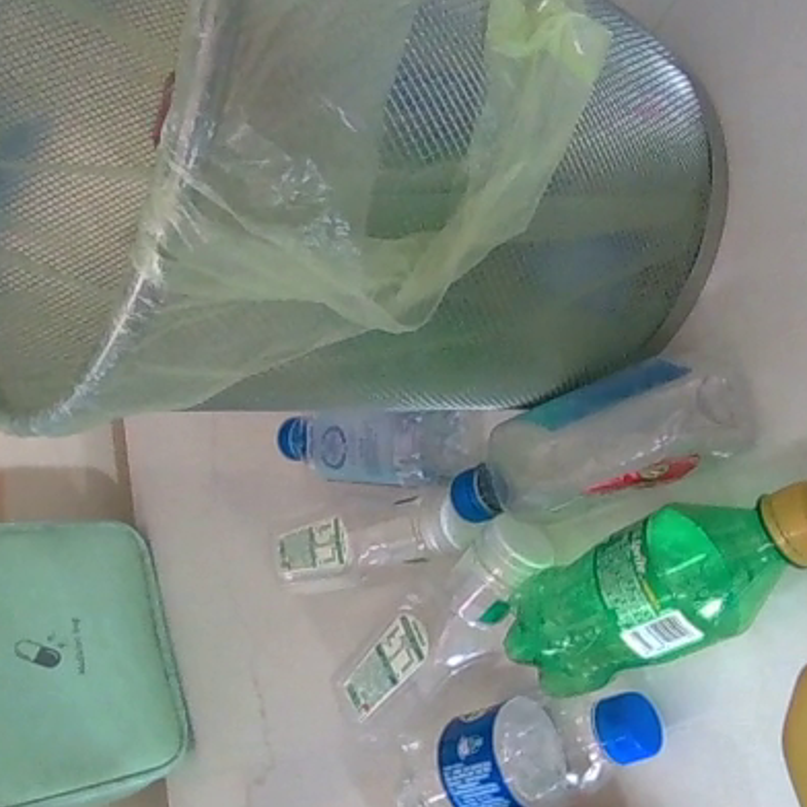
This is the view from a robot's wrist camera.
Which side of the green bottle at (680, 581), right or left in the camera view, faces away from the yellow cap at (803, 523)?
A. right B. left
B. left
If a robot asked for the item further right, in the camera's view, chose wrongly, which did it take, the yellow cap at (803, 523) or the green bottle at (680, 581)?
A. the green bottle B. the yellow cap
A. the green bottle
